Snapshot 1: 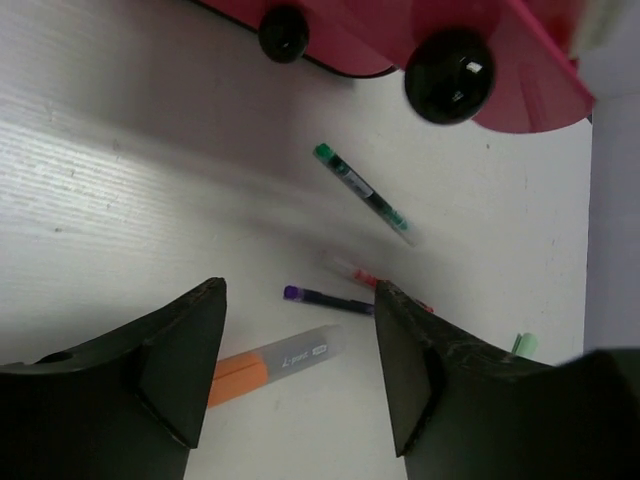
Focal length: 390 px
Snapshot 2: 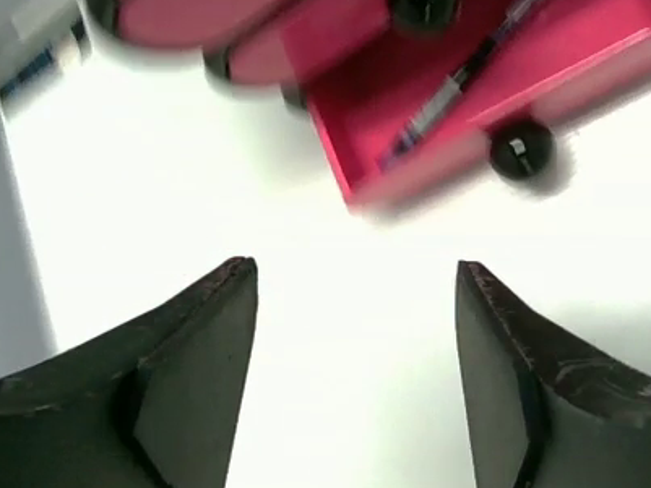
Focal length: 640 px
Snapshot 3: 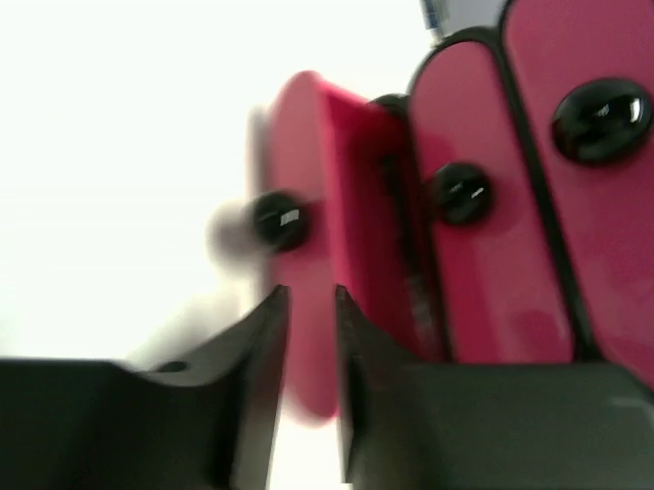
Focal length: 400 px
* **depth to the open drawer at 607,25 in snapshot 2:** 28.0 centimeters
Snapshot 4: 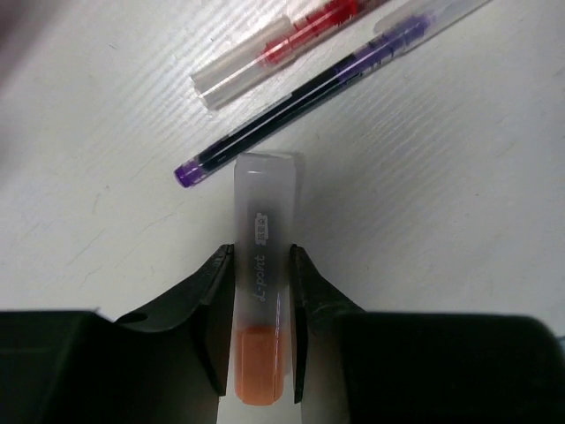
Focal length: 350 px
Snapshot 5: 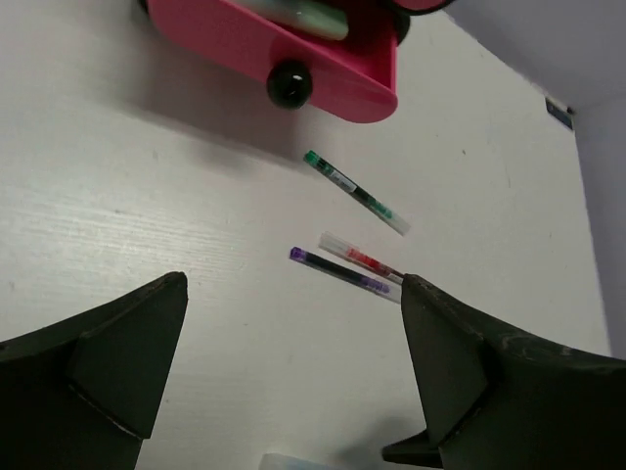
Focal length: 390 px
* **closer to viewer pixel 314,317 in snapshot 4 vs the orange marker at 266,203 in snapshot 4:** pixel 314,317 in snapshot 4
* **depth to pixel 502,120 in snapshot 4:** 14.1 centimeters
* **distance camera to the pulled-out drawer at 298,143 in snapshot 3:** 21.0 centimeters
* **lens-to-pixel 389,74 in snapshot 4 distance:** 13.6 centimeters
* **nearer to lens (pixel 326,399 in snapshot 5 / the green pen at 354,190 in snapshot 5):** pixel 326,399 in snapshot 5
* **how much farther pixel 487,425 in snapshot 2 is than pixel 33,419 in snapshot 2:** 4.9 centimeters
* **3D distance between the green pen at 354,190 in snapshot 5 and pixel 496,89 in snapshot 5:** 40.0 centimeters
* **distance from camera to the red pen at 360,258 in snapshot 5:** 36.9 centimeters
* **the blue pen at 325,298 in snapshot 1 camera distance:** 28.9 centimeters
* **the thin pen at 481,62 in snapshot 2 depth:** 30.1 centimeters
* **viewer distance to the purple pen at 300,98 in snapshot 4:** 13.6 centimeters
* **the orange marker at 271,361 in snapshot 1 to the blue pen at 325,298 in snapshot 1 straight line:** 6.3 centimeters
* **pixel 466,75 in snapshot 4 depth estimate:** 13.6 centimeters
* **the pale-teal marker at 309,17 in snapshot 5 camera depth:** 27.6 centimeters
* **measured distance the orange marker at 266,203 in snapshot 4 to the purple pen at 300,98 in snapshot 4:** 4.4 centimeters
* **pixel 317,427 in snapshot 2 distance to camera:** 37.1 centimeters
